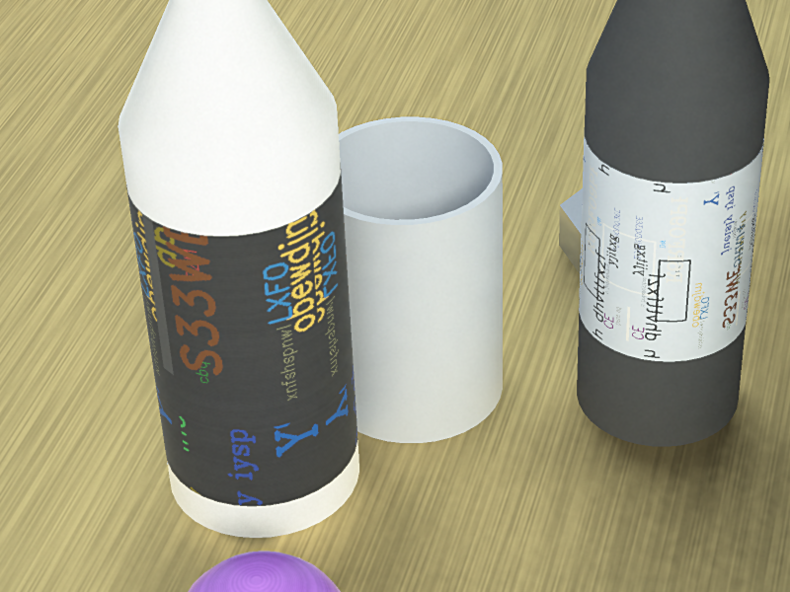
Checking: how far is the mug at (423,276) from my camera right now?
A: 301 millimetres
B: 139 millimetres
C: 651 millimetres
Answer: C
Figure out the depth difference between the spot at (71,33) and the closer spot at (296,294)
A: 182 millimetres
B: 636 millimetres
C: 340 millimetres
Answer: C
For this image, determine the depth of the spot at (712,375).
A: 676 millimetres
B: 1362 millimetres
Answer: A
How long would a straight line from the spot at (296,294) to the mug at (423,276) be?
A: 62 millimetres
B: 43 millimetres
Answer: A
